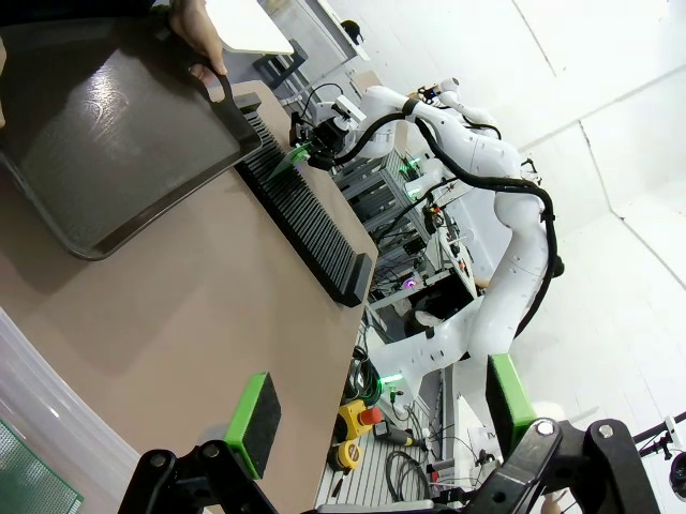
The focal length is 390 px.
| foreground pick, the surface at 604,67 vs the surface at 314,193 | surface at 314,193 |
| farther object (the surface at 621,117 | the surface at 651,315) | surface at 621,117 |
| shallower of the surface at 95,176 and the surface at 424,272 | surface at 95,176 |
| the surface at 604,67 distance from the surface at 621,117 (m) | 0.6 |
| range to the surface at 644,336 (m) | 2.3 |
